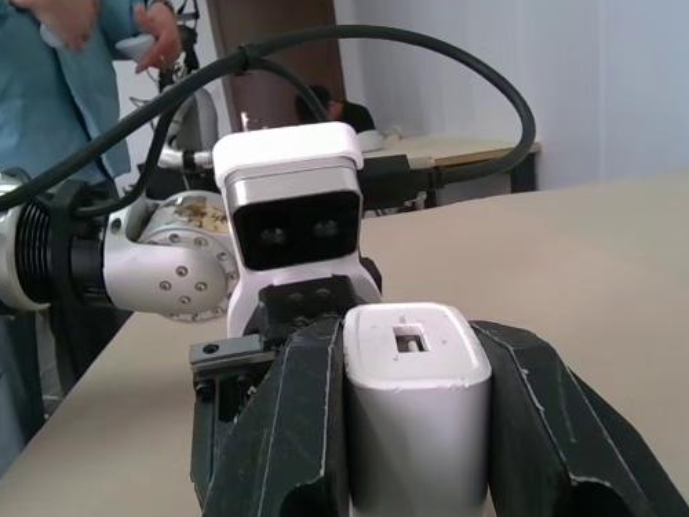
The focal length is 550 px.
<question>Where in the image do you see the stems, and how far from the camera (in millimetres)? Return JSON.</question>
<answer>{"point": null, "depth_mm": null}</answer>
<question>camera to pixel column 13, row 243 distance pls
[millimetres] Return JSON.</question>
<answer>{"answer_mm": 263}</answer>
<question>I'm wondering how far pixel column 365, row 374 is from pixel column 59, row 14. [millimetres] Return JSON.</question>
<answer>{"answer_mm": 972}</answer>
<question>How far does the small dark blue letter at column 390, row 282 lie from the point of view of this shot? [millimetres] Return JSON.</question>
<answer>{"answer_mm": null}</answer>
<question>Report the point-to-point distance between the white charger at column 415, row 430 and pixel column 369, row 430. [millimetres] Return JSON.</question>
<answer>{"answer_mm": 6}</answer>
